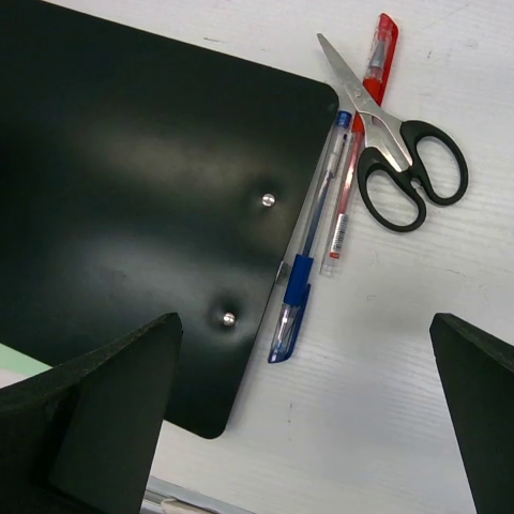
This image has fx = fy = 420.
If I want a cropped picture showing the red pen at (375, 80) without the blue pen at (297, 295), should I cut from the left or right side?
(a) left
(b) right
a

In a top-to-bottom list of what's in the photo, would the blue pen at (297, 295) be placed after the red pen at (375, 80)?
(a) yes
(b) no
a

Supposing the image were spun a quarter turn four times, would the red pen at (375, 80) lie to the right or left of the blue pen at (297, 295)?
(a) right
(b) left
a

